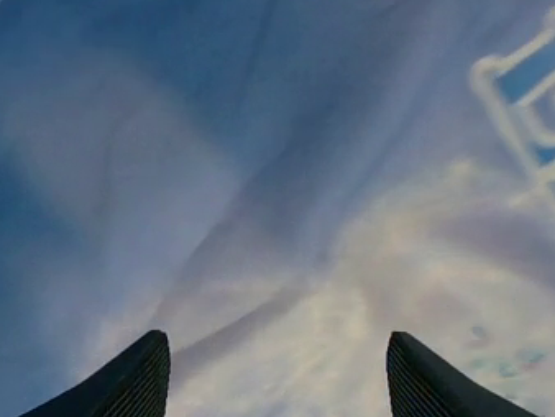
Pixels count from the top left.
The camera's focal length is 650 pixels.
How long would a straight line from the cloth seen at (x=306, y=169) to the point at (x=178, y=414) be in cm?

About 13 centimetres.

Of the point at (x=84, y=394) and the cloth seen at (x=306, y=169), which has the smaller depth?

The point at (x=84, y=394).

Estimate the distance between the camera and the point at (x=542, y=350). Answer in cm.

About 31 centimetres.

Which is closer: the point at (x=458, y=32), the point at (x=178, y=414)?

The point at (x=458, y=32).

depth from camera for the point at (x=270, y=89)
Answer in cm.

About 25 centimetres.

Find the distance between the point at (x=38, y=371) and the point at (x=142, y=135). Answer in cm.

About 11 centimetres.

